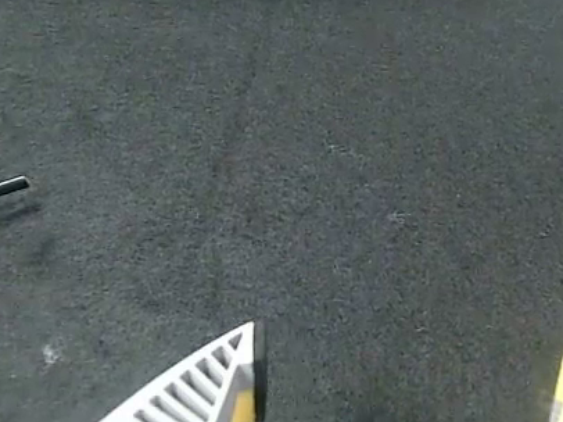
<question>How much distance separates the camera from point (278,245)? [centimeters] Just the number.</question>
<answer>22</answer>
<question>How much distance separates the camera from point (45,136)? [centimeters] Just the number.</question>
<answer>26</answer>
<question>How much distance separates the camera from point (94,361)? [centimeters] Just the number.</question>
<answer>19</answer>
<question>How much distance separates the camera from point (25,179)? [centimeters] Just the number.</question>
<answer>23</answer>
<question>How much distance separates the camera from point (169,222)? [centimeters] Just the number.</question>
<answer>23</answer>
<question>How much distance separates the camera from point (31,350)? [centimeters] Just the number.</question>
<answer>19</answer>
